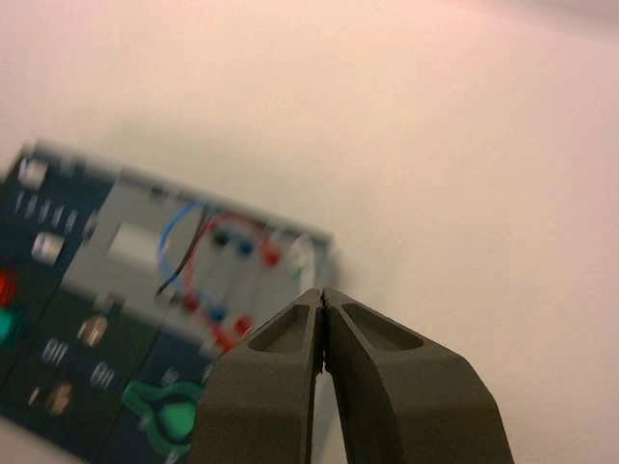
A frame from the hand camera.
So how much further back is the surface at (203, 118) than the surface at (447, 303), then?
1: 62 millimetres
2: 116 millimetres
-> 2
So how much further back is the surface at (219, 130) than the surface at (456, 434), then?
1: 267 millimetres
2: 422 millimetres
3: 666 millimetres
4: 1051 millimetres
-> 2
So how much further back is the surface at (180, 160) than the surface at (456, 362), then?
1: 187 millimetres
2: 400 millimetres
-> 2
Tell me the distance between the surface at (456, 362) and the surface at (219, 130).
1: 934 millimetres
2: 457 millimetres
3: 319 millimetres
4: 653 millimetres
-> 2
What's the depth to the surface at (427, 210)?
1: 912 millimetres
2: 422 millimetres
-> 2
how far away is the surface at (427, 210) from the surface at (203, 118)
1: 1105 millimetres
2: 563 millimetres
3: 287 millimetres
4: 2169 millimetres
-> 3
